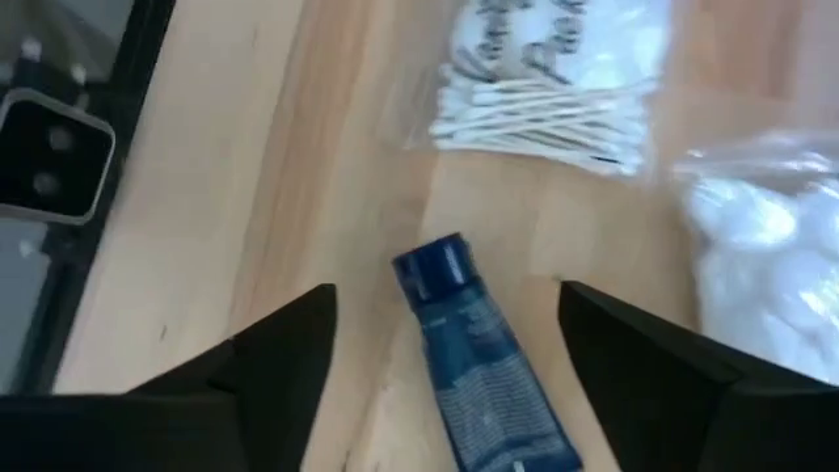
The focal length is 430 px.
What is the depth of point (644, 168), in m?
0.171
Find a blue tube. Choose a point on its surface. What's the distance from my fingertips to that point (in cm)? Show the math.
Where the fingertips would meet: pixel (459, 308), depth: about 10.9 cm
Blue tube: pixel (484, 354), depth: about 15.0 cm
Ahead = object depth - fingertip depth = 15.0 - 10.9 = 4.1 cm
Right of the fingertips: about 1.3 cm
Down from the fingertips: about 2.3 cm
Straight-line distance = sqrt(ahead^2 + right^2 + down^2) = sqrt(4.1^2 + 1.3^2 + 2.3^2) = 4.9 cm
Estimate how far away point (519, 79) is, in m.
0.159
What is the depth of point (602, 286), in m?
0.168
